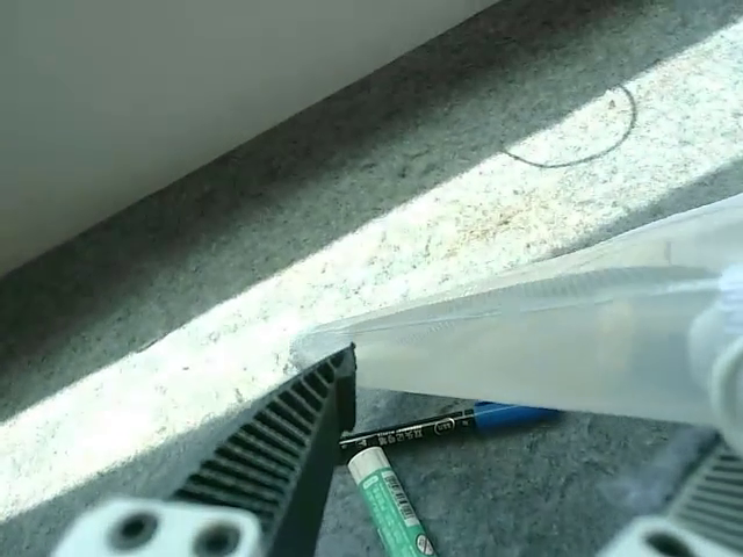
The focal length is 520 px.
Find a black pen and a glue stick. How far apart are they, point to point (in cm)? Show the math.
Black pen: pixel (483, 417), depth: about 26.8 cm
Glue stick: pixel (403, 536), depth: about 24.9 cm
Gap in the image plane: about 6.6 cm
Depth gap = 26.8 - 24.9 = 1.9 cm
Total distance = sqrt(gap in the image plane^2 + depth gap^2) = sqrt(6.6^2 + 1.9^2) = 6.9 cm
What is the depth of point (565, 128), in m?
0.37
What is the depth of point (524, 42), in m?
0.44
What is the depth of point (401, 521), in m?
0.25
